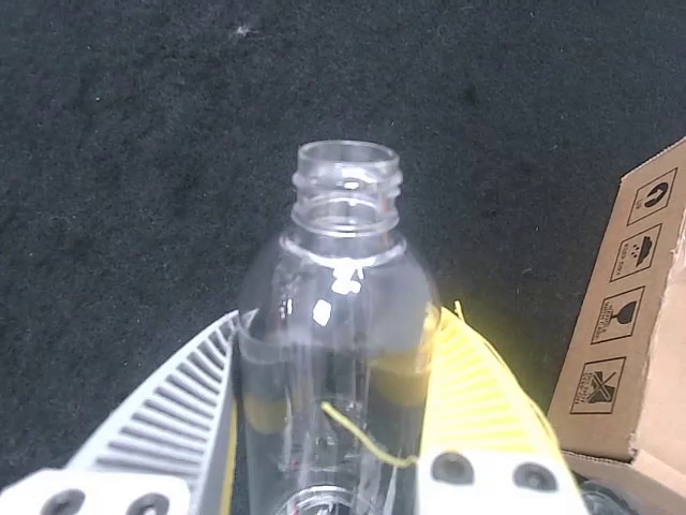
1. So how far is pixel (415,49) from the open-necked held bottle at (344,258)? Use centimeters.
Roughly 19.2 cm
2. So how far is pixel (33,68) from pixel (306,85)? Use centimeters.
Roughly 12.1 cm
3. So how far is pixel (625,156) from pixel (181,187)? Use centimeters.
Roughly 22.8 cm
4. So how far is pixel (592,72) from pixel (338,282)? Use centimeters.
Roughly 25.1 cm
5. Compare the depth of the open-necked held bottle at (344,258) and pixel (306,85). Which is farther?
Pixel (306,85)
